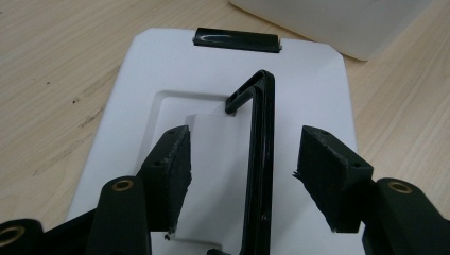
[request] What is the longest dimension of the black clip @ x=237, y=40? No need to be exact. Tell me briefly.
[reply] I make the black clip @ x=237, y=40 about 0.07 m.
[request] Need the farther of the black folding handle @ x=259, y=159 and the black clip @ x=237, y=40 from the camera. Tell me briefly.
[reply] The black clip, by depth.
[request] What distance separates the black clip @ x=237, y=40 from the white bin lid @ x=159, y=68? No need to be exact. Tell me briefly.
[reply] I get 0.06 m.
